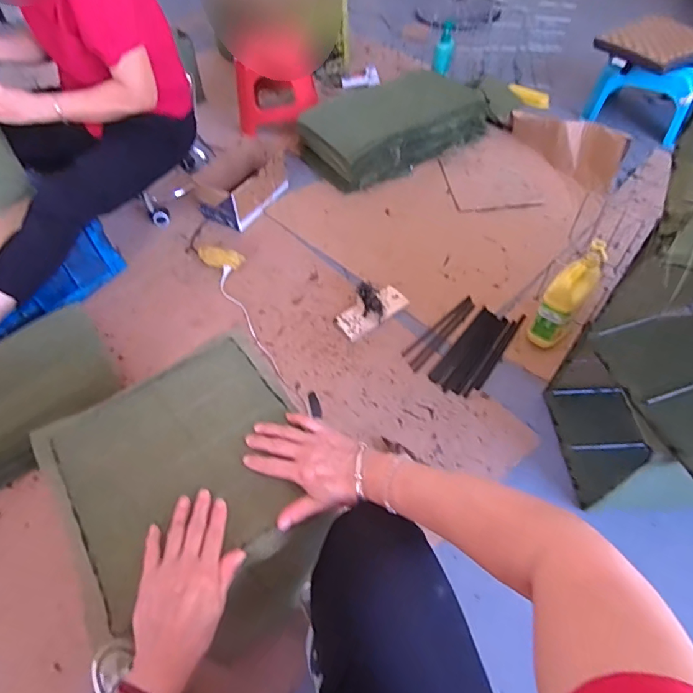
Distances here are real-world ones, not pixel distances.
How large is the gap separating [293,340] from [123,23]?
2.730 feet

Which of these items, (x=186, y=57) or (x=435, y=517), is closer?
(x=435, y=517)

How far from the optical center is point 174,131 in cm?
126.5

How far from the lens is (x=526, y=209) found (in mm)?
1408

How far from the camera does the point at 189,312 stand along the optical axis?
46.28 inches

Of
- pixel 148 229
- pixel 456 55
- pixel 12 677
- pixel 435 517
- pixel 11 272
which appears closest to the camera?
pixel 435 517

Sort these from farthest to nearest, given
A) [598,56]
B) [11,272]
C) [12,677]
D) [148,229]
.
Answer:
1. [598,56]
2. [148,229]
3. [11,272]
4. [12,677]

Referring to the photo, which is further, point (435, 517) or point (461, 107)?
point (461, 107)

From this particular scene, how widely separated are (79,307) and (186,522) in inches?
38.29

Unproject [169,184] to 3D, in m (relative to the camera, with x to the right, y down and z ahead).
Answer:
(-0.614, -0.561, 1.537)

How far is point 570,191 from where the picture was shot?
1.423 meters

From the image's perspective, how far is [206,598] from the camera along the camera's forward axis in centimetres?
44.8

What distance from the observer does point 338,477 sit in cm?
51.0

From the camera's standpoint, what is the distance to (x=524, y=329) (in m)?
1.150

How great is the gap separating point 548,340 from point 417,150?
80.7 cm

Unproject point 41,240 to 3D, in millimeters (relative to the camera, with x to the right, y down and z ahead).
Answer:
(-777, -271, 1118)

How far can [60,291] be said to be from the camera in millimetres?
1230

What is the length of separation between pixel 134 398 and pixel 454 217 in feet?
3.677

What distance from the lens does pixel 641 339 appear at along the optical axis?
0.816 meters

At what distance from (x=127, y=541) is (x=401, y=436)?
618 millimetres

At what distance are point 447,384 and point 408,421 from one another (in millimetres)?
133

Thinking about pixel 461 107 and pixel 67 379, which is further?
pixel 461 107

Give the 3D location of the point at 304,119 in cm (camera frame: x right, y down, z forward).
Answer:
(-14.7, -78.5, 155.1)
